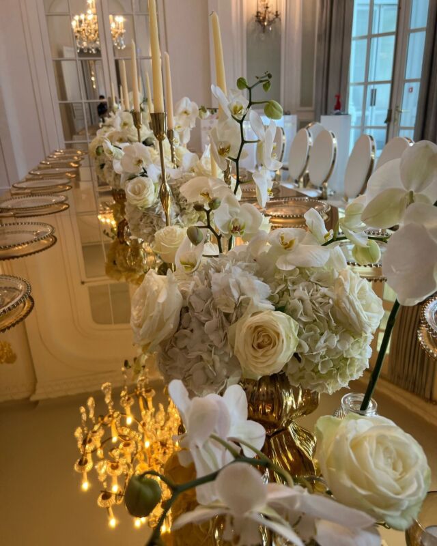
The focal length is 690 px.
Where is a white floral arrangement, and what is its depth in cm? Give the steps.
Pixel: (254, 286)
Opposite edges: (216, 90), (292, 382)
Size in the image = sqrt((292 - 216)**2 + (382 - 90)**2) = 302 px
True size ~ 46.1 cm
Distance from the camera = focal length * true size / size in the image = 690 * 46.1 / 302 = 105.3 cm
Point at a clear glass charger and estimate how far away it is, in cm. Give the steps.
Pixel: (42, 185)
Opposite edges: (12, 187), (69, 185)
Size in the image = sqrt((69 - 12)**2 + (187 - 185)**2) = 57 px
True size ~ 32.0 cm
Distance from the camera = focal length * true size / size in the image = 690 * 32.0 / 57 = 387.4 cm
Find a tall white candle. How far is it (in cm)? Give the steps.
Pixel: (218, 53)
Opposite edges: (214, 11), (224, 93)
Size in the image = sqrt((224 - 214)**2 + (93 - 11)**2) = 83 px
True size ~ 15.6 cm
Distance from the camera = focal length * true size / size in the image = 690 * 15.6 / 83 = 129.7 cm
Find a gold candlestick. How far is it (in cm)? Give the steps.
Pixel: (161, 136)
Opposite edges: (157, 112), (168, 225)
Size in the image = sqrt((168 - 157)**2 + (225 - 112)**2) = 114 px
True size ~ 25.8 cm
Distance from the camera = focal length * true size / size in the image = 690 * 25.8 / 114 = 156.2 cm
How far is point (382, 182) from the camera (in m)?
0.935
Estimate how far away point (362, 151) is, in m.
4.001
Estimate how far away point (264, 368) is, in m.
1.003
